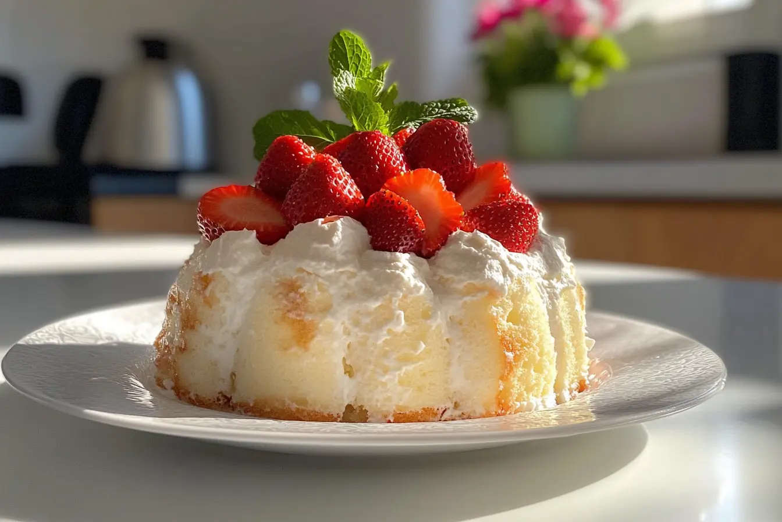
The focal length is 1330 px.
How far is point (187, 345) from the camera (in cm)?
56.6
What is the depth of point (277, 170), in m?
0.586
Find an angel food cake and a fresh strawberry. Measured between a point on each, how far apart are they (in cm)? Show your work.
Angel food cake: at (374, 275), depth: about 53.1 cm
Fresh strawberry: at (241, 214), depth: about 57.0 cm
Difference in the image plane: about 6.3 cm
Depth difference = 57.0 - 53.1 = 3.9 cm
Straight-line distance = sqrt(difference in the image plane^2 + depth difference^2) = sqrt(6.3^2 + 3.9^2) = 7.4 cm
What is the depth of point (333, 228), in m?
0.535
